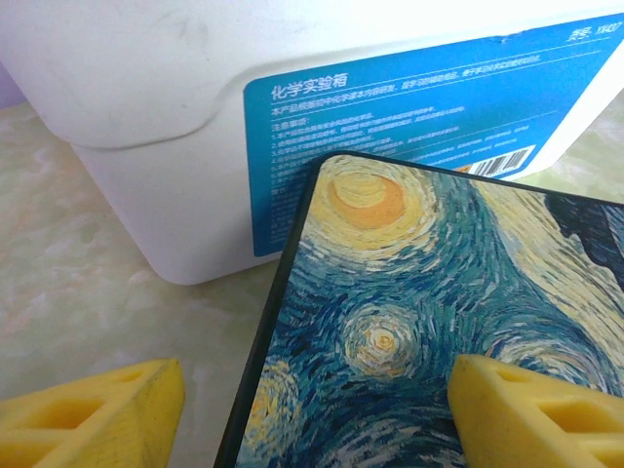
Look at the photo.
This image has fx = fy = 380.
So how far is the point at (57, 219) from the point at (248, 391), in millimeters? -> 189 millimeters
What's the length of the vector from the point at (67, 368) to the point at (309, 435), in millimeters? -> 137 millimeters
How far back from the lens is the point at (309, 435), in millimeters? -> 88 millimeters
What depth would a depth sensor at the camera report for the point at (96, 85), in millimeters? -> 92 millimeters
